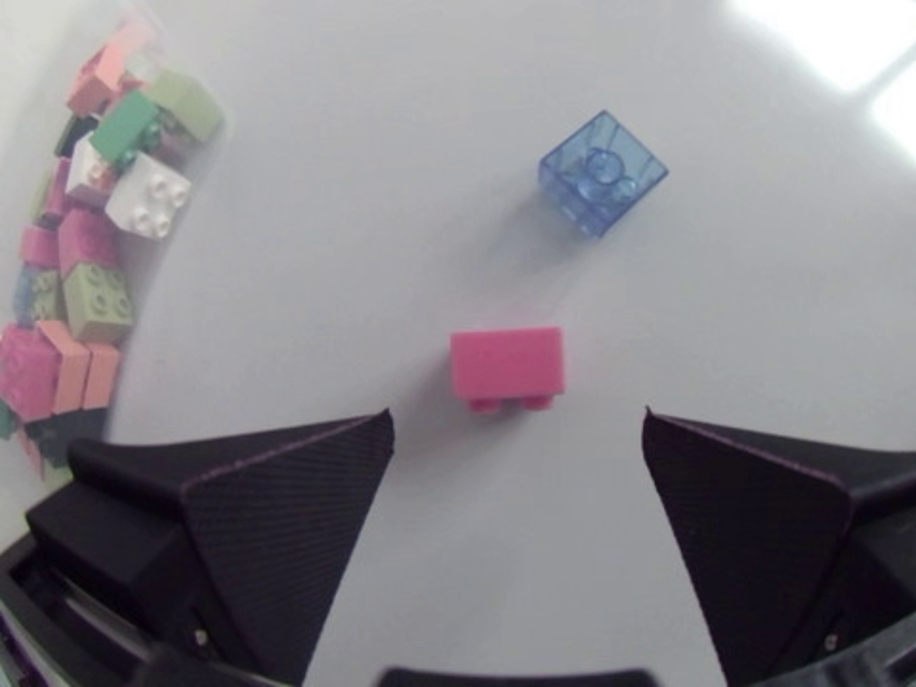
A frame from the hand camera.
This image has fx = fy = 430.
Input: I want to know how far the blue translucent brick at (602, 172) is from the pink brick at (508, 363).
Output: ~6.9 centimetres
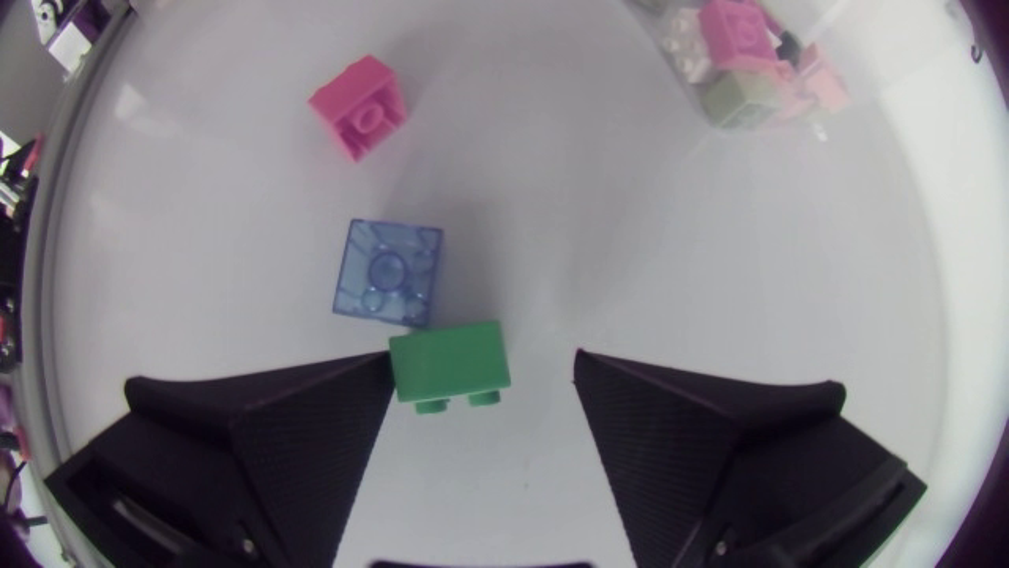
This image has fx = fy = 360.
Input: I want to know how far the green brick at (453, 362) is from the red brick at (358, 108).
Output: ~9.8 centimetres
